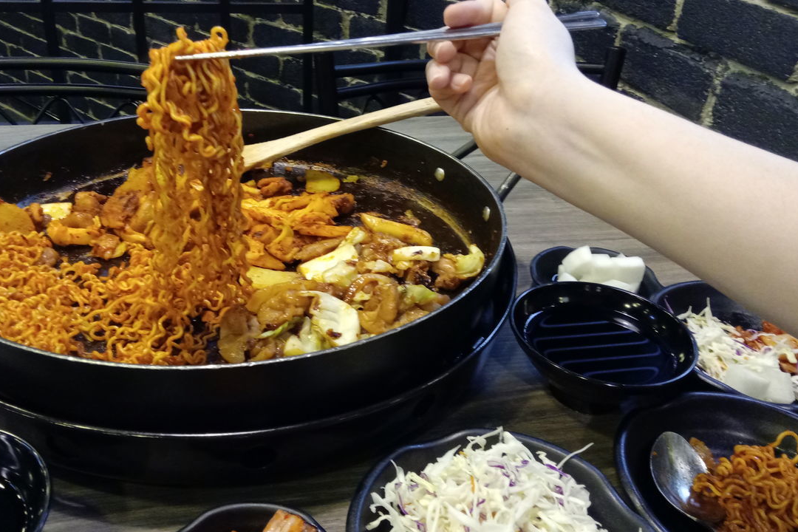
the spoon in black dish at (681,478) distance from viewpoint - 0.397 m
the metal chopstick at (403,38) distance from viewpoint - 0.405 m
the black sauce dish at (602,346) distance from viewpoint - 0.465 m
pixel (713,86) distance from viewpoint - 0.627 m
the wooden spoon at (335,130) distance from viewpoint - 0.565 m
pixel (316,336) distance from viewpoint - 0.451 m
